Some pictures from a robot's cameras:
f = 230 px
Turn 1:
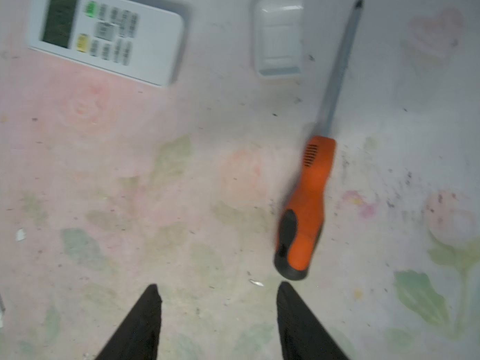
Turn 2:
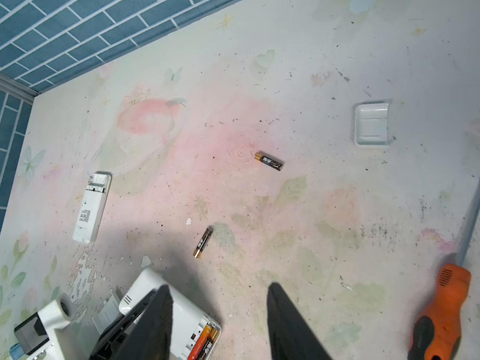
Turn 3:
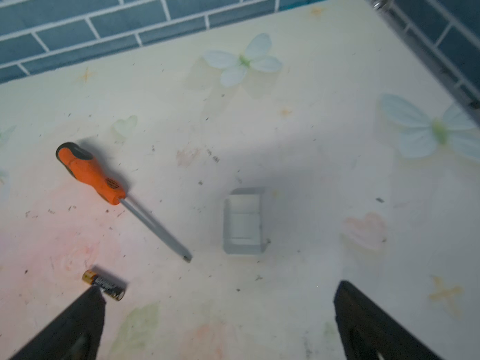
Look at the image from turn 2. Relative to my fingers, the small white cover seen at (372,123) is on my right.
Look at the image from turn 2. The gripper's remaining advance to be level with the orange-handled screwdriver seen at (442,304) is 78 mm.
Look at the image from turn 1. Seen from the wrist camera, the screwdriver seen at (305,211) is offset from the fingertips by 66 mm right.
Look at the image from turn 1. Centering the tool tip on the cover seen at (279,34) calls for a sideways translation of 53 mm right.
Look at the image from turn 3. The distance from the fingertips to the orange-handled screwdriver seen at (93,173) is 215 mm.
